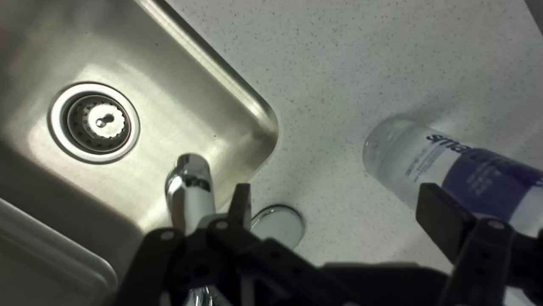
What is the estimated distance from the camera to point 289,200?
34.5cm

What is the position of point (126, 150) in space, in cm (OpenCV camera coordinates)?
(-21.5, -0.4, 45.7)

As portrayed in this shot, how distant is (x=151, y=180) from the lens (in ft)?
1.55

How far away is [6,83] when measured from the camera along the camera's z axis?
398 mm

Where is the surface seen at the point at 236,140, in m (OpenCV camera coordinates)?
(-0.054, -0.020, 0.461)

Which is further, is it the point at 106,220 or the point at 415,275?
the point at 106,220

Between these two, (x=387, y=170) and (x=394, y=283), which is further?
(x=387, y=170)

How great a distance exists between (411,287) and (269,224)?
26.1cm

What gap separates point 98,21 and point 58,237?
310 millimetres

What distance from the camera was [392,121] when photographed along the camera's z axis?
0.33 metres

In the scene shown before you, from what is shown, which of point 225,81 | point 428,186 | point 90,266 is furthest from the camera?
point 90,266

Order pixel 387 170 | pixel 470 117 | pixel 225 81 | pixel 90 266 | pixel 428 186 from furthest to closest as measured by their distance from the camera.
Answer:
pixel 90 266 > pixel 225 81 > pixel 470 117 > pixel 387 170 > pixel 428 186

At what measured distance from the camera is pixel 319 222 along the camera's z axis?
360 millimetres

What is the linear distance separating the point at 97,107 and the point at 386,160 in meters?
0.39

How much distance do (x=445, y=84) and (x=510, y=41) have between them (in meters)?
0.08

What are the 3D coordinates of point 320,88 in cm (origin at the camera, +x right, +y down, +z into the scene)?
(4.7, -6.5, 30.8)

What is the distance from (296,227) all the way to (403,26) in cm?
23.3

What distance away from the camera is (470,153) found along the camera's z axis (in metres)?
0.23

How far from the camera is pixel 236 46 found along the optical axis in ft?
0.93

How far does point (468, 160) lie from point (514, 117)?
7.44 inches

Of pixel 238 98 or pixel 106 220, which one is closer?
pixel 238 98

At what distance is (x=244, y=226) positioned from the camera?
122 mm

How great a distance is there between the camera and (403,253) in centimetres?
39.2
